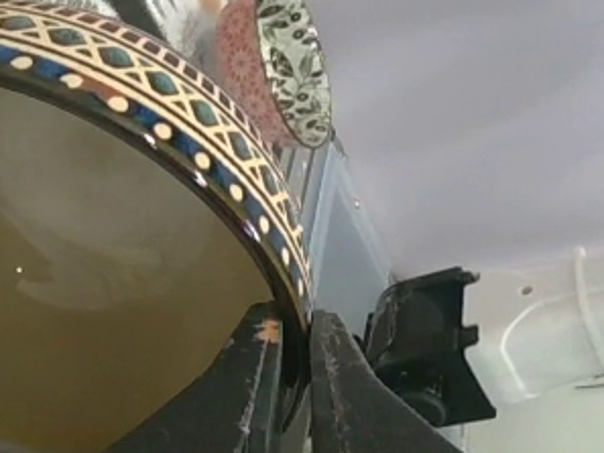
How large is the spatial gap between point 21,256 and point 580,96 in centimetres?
58.9

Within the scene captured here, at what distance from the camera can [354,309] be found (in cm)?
71.6

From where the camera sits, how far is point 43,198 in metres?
0.17

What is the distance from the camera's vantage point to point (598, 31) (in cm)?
62.5

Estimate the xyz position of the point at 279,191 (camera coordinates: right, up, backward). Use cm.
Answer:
(-0.4, 0.6, -13.9)

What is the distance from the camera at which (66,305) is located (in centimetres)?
18.2

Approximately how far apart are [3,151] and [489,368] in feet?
1.04

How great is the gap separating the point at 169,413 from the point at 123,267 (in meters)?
0.09

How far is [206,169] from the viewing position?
0.12 metres

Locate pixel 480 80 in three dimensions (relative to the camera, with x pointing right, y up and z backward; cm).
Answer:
(15.1, 12.3, -67.1)

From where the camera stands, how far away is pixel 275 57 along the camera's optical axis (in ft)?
1.87

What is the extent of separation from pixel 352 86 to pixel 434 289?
278 mm

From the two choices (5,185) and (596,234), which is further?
(596,234)

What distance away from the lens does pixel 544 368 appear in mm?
421

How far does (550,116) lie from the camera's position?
2.262 ft

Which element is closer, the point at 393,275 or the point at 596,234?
the point at 596,234

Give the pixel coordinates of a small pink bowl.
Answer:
(281, 61)

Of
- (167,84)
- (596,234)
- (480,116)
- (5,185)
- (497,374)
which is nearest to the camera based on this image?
(167,84)
